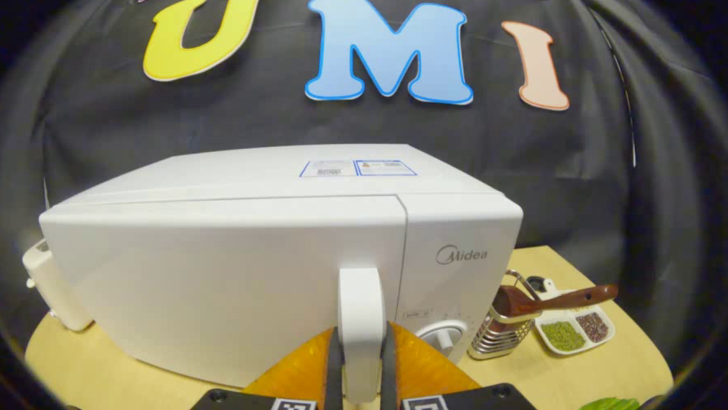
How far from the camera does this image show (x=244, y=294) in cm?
13.2

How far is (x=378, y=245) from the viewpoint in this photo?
0.13 meters

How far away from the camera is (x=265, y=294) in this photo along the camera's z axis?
132mm

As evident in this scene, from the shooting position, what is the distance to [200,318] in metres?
0.14

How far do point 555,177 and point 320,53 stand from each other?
2.048ft

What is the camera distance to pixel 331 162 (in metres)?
0.23

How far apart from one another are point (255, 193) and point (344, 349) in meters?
0.11

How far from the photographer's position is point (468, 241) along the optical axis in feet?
0.43

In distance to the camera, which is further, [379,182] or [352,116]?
[352,116]

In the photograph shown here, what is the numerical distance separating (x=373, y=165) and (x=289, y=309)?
14.2cm

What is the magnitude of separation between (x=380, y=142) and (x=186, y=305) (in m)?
0.46

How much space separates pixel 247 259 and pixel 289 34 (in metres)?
0.52

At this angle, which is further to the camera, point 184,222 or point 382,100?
point 382,100

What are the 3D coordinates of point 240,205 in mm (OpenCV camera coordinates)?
(-65, 0, 126)

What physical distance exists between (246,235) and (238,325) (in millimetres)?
81

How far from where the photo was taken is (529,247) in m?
0.57

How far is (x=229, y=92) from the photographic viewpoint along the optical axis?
432mm

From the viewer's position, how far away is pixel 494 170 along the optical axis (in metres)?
0.52

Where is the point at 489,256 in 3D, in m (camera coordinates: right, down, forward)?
(0.073, 0.034, 0.137)

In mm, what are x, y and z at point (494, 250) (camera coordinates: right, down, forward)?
(76, 29, 136)

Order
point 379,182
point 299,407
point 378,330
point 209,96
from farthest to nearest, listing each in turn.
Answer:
point 209,96 → point 379,182 → point 378,330 → point 299,407

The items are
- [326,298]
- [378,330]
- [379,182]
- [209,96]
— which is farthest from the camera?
[209,96]

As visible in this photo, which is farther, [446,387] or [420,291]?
[420,291]
